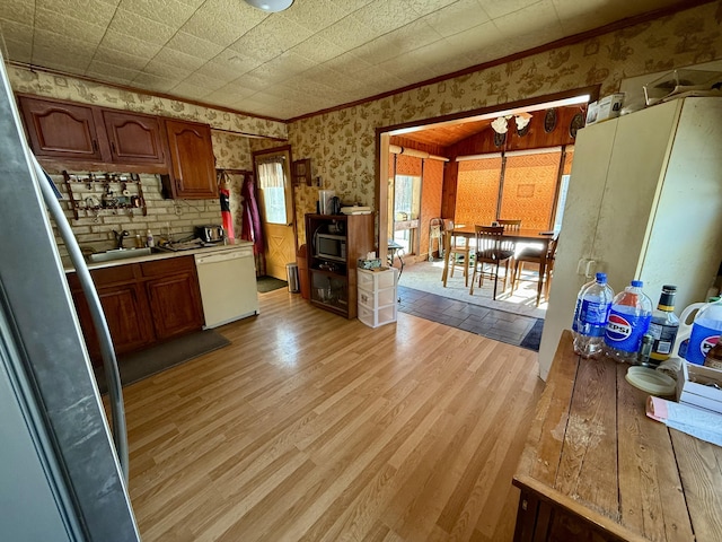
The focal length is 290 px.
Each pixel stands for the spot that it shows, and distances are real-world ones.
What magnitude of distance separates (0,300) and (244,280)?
3.06 meters

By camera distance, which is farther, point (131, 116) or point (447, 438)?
point (131, 116)

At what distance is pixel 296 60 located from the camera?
2.35 m

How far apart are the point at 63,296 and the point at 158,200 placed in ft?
10.6

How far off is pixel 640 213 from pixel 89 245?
4355 millimetres

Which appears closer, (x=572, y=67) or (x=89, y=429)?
(x=89, y=429)

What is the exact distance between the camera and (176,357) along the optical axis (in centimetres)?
271

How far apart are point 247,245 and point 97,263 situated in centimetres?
134

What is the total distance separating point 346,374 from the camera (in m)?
2.43

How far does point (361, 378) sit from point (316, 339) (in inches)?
32.9

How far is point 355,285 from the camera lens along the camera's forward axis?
3492 millimetres

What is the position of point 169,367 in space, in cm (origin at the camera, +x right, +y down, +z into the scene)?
(-169, 85, 254)

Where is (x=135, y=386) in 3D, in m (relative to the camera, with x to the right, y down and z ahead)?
(-1.80, 0.93, 2.30)

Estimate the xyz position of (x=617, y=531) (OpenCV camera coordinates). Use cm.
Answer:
(54, 55, 61)

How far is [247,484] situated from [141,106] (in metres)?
3.60

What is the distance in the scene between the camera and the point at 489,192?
6414 millimetres

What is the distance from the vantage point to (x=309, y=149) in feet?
13.3

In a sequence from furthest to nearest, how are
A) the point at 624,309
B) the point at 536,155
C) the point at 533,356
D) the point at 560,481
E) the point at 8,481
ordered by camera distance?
1. the point at 536,155
2. the point at 533,356
3. the point at 624,309
4. the point at 560,481
5. the point at 8,481

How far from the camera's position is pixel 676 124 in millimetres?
1350

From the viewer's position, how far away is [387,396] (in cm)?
216

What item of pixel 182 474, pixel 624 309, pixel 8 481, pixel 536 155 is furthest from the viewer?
pixel 536 155

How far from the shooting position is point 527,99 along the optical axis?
230cm

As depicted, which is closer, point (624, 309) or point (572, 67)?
point (624, 309)
